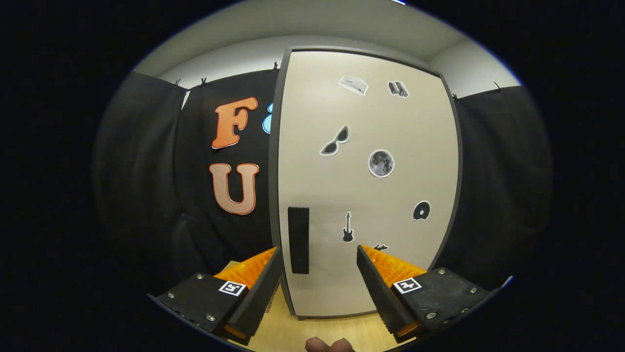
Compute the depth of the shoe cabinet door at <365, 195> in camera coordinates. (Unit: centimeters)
Estimated at 25.2 centimeters.
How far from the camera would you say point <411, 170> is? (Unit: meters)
It's about 0.243 meters away.
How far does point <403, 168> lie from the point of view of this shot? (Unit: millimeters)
Looks like 243 millimeters.
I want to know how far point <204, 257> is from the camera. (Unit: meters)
0.672 meters, roughly.
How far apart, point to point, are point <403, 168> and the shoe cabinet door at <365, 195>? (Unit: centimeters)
I get 8.3 centimeters.
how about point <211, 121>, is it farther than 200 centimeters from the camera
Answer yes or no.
no
